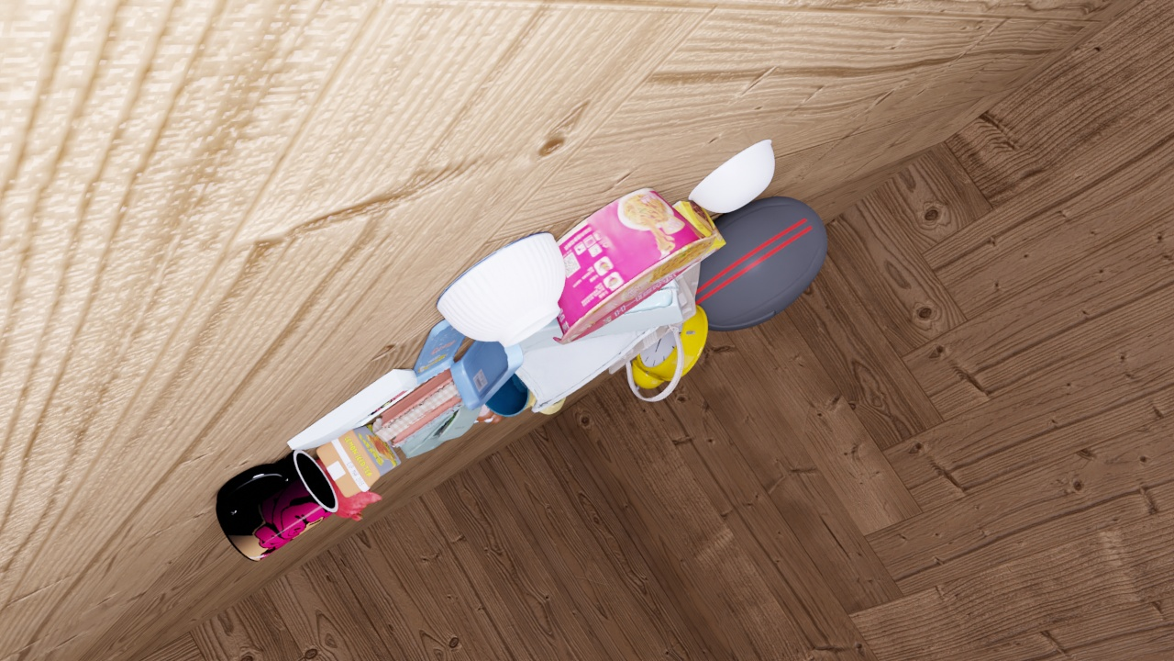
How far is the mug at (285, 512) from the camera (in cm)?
91.2
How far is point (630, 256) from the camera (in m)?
0.77
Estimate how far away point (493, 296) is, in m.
0.70
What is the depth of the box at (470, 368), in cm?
87.9
